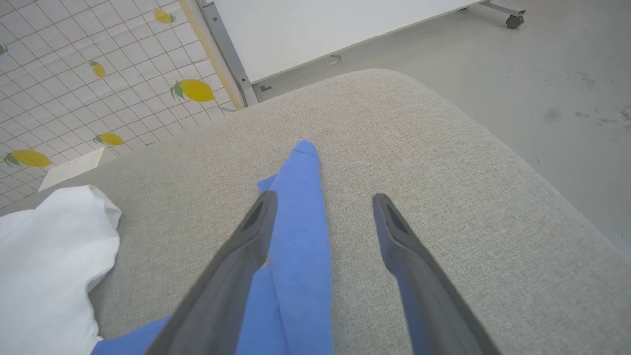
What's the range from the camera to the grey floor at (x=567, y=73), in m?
0.828 m
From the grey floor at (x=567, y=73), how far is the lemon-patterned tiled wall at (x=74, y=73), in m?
1.574 m
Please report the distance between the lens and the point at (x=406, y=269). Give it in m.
0.076 m
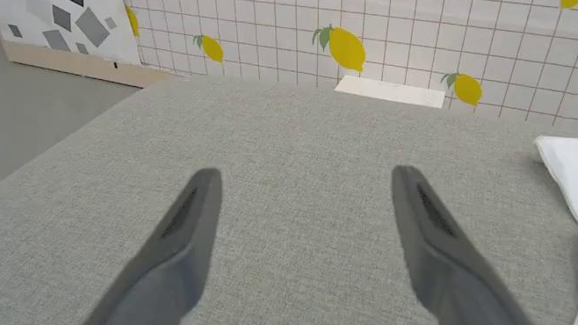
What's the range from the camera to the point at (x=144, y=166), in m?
0.343 m
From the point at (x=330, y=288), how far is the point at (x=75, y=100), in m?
1.180 m
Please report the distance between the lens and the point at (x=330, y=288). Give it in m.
0.236 m
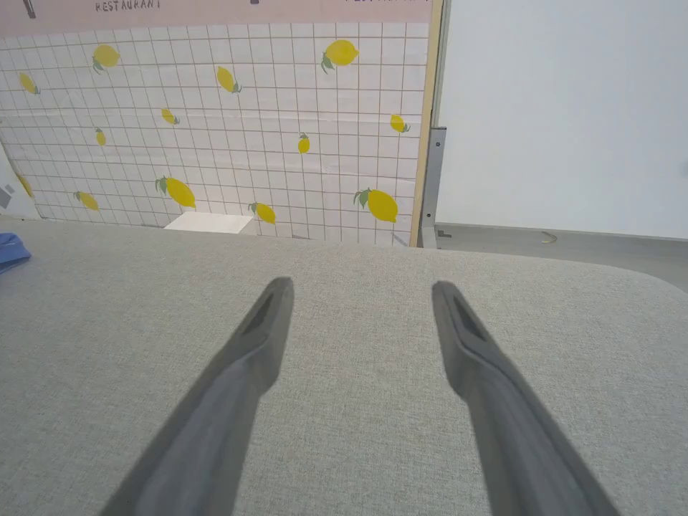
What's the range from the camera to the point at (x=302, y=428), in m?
0.238 m
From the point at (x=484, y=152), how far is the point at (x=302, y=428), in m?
0.979 m
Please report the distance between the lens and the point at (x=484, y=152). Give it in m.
1.008 m
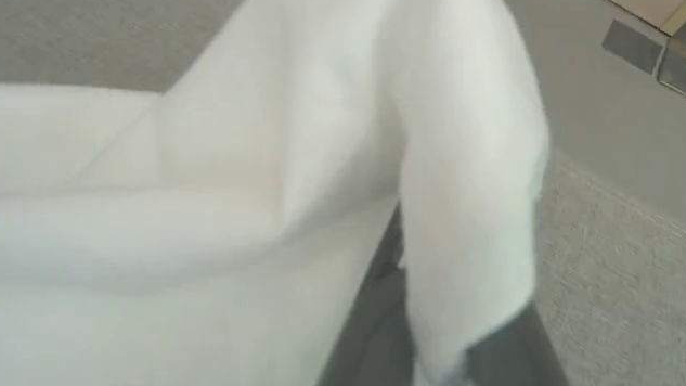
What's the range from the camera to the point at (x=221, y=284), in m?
0.143 m
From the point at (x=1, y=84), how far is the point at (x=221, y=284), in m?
0.097 m
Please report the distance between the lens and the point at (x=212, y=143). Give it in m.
0.139 m
